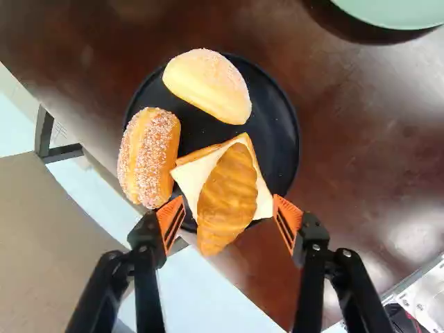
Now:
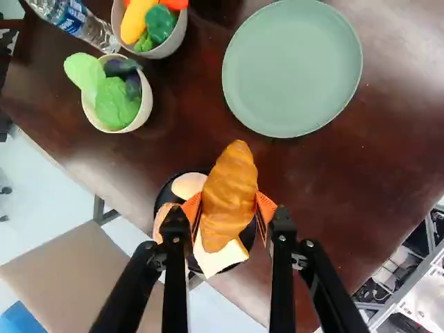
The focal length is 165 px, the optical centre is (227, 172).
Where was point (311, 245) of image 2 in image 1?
on the gripper
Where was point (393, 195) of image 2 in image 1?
out of view
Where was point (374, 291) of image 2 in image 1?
hidden
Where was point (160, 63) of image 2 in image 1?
out of view
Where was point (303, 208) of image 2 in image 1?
[375, 156]
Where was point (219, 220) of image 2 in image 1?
moved
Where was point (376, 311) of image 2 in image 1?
hidden
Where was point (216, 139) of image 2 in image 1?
[261, 14]
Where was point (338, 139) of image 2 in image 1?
out of view
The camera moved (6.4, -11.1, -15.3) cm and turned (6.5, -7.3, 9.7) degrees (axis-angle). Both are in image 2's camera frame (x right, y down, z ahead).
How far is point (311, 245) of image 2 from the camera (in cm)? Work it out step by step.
Same point in image 1: it moves with the camera, so can't triangulate
Estimated depth: about 11.8 cm
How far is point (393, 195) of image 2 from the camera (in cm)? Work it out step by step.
Same point in image 1: out of view, so can't triangulate
Estimated depth: about 31.3 cm
